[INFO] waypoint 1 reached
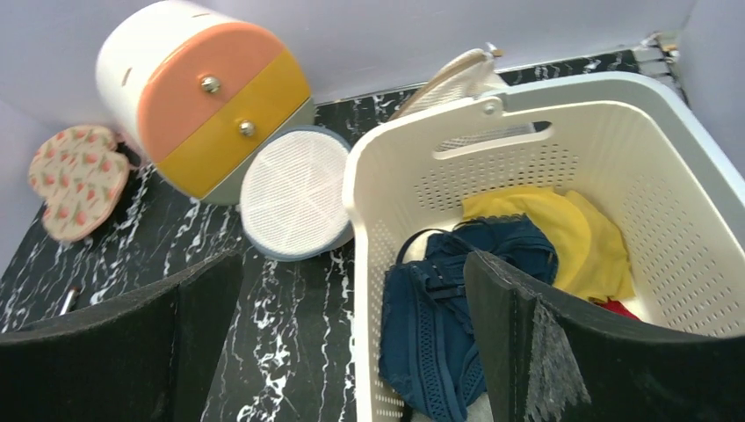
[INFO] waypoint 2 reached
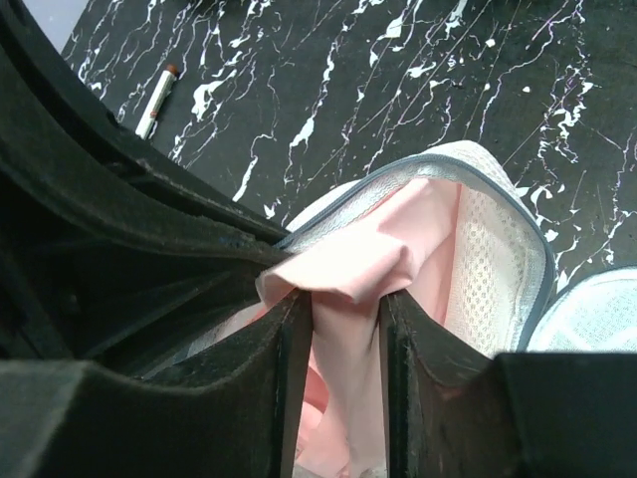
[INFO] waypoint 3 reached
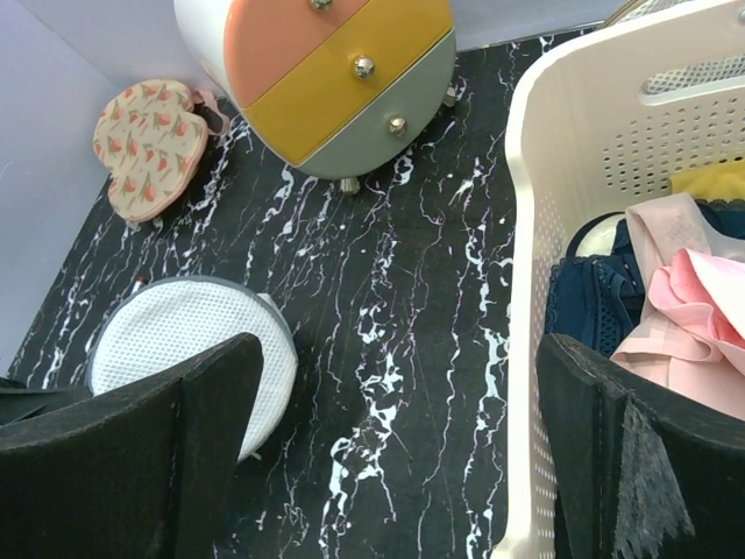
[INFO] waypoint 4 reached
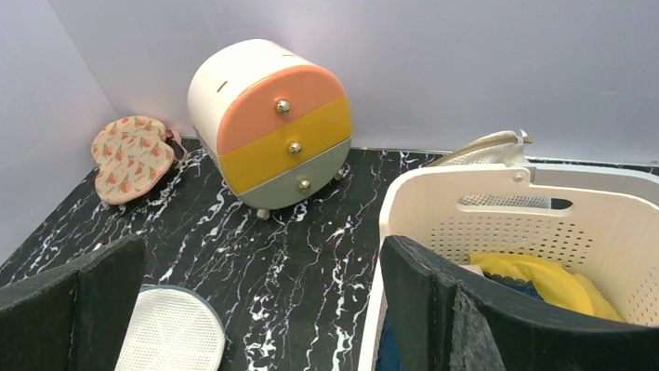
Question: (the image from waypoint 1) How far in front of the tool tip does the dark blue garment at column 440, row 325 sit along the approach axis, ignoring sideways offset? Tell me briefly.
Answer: It's 6.4 cm.

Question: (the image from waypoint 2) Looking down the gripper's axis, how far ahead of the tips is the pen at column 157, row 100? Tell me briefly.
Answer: I'd say 29.0 cm.

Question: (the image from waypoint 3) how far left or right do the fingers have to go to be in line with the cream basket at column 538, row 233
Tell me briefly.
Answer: 8.1 cm right, approximately.

